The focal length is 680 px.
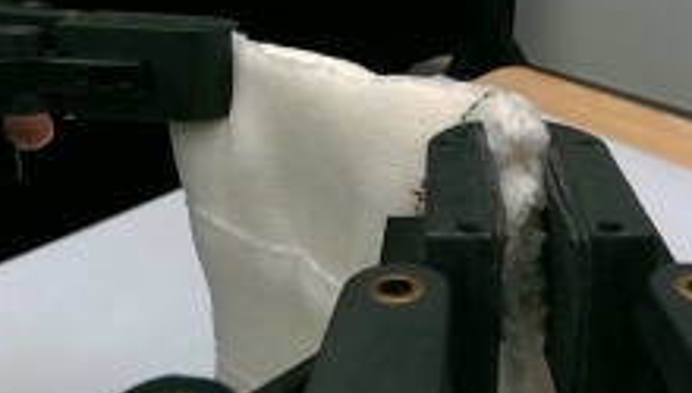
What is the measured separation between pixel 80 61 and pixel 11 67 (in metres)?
0.014

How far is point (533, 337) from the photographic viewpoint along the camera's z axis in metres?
0.093

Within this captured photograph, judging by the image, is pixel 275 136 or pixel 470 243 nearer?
pixel 470 243

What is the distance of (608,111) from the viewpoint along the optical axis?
575mm

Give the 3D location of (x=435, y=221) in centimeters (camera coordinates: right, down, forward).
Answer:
(0.9, 0.3, 7.0)

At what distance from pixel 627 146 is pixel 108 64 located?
1.376 ft

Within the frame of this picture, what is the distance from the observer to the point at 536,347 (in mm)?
93

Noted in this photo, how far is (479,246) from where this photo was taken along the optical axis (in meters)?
0.067

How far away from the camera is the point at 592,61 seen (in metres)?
1.733

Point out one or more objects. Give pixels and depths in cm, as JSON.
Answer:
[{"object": "cloth", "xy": [306, 183], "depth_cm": 16.1}]

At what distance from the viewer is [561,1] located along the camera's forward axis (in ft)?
5.681

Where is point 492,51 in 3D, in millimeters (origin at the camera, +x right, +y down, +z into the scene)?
(364, -357, 1632)

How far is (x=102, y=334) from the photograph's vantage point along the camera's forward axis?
0.422 m

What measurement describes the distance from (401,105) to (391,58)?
5.269 ft

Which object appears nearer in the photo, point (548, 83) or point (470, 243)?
point (470, 243)

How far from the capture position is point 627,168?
0.467 metres

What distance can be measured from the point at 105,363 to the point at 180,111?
0.267 metres

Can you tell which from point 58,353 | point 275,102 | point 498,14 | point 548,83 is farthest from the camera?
point 498,14
